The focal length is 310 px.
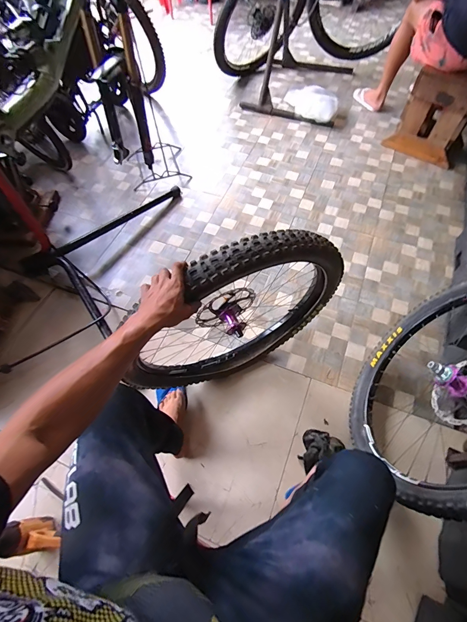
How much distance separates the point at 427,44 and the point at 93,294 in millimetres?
1925

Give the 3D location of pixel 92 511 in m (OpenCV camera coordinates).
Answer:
(-0.237, 0.337, 0.526)

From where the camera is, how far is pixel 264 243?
64.1 centimetres

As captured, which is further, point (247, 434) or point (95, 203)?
point (95, 203)

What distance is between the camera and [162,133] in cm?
196.5

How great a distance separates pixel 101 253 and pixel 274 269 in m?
0.834

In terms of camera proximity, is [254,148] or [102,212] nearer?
[102,212]

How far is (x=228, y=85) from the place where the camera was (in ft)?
7.182

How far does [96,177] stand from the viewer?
1.753 m

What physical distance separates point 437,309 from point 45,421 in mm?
1134

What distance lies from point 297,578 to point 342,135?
2134mm

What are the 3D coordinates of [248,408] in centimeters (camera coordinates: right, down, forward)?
(5.4, 35.4, 114.0)

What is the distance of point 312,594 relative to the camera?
45.4 cm

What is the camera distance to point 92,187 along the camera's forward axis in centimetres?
170.2

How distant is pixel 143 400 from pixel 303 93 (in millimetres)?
2154

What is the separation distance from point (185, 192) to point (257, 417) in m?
1.205

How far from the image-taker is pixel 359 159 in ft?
5.868

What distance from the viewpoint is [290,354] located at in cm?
121.9

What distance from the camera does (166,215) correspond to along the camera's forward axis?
1614mm

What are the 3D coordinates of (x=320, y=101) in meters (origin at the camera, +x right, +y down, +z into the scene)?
(0.534, -1.288, 1.922)

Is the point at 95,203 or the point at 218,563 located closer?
the point at 218,563

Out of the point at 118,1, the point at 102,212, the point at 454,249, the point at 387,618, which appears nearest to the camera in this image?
the point at 387,618

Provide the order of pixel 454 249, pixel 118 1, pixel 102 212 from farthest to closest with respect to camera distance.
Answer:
pixel 102 212, pixel 454 249, pixel 118 1
